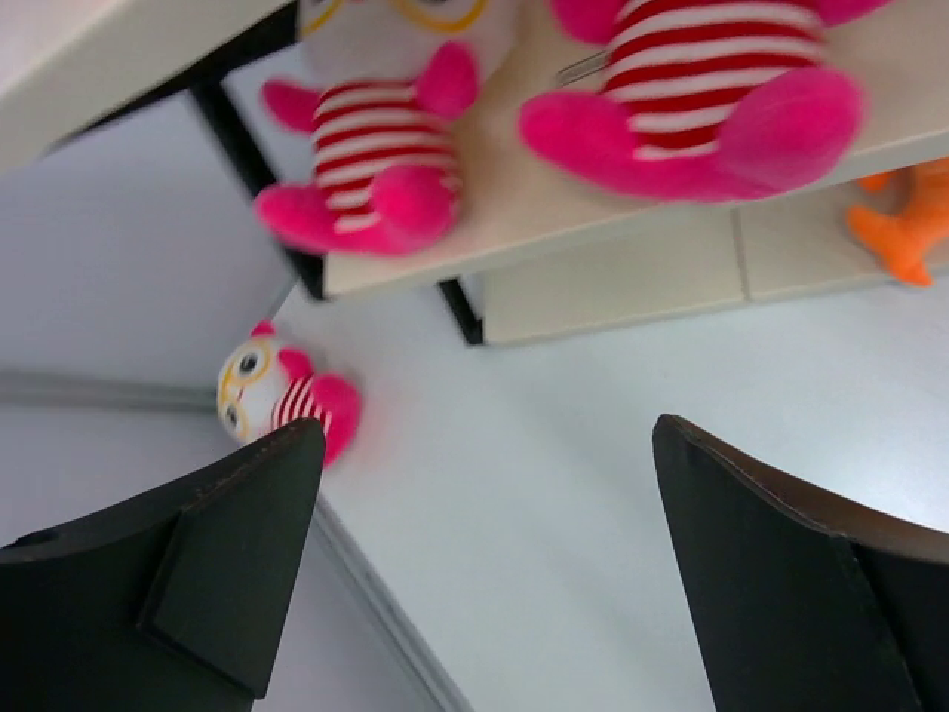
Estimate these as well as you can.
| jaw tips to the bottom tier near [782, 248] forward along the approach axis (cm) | 26.4 |
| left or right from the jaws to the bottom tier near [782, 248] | right |
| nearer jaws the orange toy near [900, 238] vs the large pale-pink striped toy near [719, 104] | large pale-pink striped toy |
